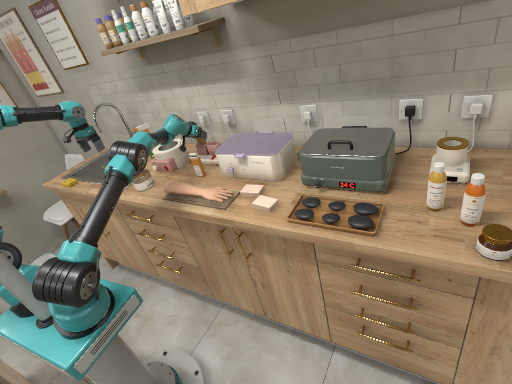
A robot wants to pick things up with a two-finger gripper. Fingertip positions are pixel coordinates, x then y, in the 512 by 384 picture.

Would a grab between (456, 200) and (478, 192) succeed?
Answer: No

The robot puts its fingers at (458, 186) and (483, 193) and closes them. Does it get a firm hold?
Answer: No

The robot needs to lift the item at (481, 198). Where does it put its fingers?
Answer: [[466, 183], [486, 188]]

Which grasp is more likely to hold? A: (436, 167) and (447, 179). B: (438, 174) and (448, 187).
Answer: A

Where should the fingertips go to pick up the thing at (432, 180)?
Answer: [[422, 174], [453, 172]]

